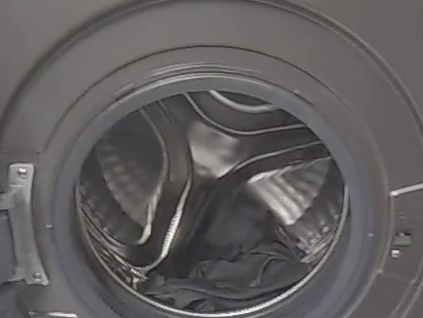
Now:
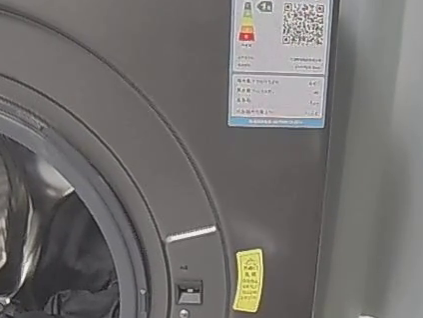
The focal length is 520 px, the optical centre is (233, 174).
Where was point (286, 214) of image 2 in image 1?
out of view
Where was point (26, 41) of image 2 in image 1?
[306, 34]
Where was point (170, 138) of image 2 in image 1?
[408, 114]
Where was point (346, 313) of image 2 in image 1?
hidden
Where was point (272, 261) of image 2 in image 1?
out of view
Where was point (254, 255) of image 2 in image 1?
out of view
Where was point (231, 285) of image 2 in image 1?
out of view
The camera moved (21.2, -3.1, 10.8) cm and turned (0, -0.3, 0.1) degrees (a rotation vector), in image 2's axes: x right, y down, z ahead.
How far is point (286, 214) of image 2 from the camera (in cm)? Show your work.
In image 1: out of view, so can't triangulate
Depth by eye ≈ 38.2 cm
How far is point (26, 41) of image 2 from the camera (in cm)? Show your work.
In image 1: (306, 34)
Lens distortion: too large to triangulate
Depth by eye ≈ 34.4 cm
